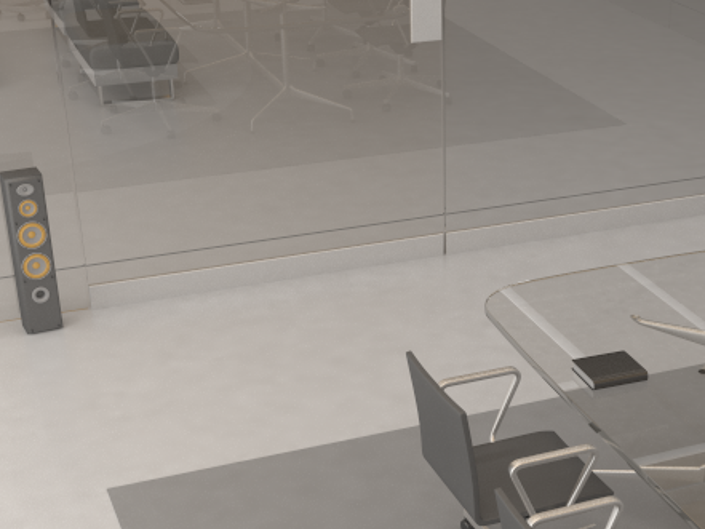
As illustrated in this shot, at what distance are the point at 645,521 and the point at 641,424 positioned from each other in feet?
3.09

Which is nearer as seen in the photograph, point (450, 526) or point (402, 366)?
point (450, 526)

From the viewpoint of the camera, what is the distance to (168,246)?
657cm

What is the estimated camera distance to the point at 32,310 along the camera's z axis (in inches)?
248

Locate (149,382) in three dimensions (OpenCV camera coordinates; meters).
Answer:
(-0.82, 0.48, 5.88)

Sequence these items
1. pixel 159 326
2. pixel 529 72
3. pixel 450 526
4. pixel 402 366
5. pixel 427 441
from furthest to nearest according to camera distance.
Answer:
pixel 529 72 > pixel 159 326 > pixel 402 366 > pixel 450 526 > pixel 427 441

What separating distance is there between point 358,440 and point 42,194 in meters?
1.79

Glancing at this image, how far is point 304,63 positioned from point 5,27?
4.13ft

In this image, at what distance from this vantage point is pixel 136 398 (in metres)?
5.76

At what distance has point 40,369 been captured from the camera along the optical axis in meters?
6.02

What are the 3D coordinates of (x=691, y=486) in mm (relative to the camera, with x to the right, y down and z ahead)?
(887, 583, 3631)

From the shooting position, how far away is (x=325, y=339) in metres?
6.20

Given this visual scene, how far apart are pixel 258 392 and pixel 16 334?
123cm

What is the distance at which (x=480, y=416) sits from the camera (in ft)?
18.0

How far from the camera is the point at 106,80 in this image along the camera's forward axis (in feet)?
20.4

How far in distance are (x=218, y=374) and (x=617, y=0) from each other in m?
2.68

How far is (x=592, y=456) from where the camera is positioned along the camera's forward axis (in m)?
4.02

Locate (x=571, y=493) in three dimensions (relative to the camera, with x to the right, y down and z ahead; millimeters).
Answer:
(634, 665, 4061)

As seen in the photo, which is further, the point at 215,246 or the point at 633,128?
the point at 633,128

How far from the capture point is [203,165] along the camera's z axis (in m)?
6.49

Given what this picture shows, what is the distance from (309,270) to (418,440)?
1.67 metres

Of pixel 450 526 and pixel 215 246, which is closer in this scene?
pixel 450 526

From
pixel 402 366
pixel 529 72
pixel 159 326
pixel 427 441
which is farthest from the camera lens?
pixel 529 72
